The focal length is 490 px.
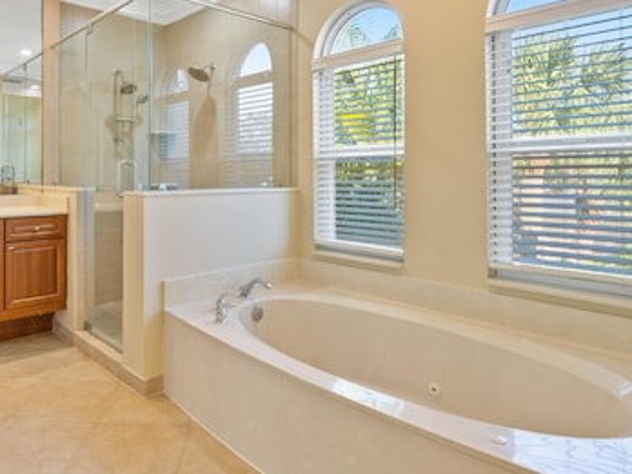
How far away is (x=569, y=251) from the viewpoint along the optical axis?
2.42m

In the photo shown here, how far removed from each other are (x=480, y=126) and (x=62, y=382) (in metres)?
2.57

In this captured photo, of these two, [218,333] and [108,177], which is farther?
[108,177]

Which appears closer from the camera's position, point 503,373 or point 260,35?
point 503,373

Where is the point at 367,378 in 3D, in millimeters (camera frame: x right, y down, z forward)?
(230, 712, 2744)

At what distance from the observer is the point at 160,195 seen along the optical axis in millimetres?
2491

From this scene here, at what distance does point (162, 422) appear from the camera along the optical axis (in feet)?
7.56

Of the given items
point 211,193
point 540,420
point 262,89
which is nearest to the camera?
point 540,420

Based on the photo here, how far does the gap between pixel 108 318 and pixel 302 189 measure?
1495mm

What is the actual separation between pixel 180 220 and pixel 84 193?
973mm

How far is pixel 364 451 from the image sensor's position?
170 cm

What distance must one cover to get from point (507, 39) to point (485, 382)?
1.57 meters

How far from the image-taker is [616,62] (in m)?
2.22

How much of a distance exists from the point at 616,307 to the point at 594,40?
1.10 metres

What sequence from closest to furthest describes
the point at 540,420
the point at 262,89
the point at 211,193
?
the point at 540,420
the point at 211,193
the point at 262,89

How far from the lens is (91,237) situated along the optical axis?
307 cm

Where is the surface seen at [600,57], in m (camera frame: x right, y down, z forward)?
(1.15, -0.77, 2.25)

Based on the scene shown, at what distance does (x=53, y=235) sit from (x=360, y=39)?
7.88ft

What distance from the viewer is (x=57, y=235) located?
3138mm

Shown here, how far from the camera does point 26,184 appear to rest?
3.43 meters

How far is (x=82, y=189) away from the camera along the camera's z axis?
309 cm

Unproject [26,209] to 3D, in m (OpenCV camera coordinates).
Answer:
(-2.03, -0.18, 3.10)
